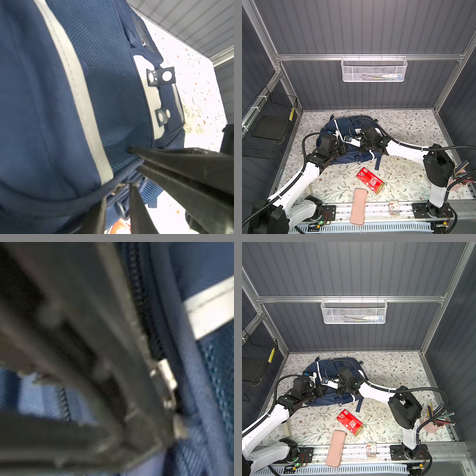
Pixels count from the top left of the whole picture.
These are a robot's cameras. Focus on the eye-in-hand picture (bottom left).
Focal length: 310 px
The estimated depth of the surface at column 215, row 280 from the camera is 8 cm.
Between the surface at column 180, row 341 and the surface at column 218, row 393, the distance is 2 cm.
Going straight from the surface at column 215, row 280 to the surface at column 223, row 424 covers 4 cm.
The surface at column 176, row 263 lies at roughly 9 cm from the camera.
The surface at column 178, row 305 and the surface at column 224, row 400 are 3 cm apart.
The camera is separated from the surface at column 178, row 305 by 8 cm.
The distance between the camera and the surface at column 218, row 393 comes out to 9 cm.
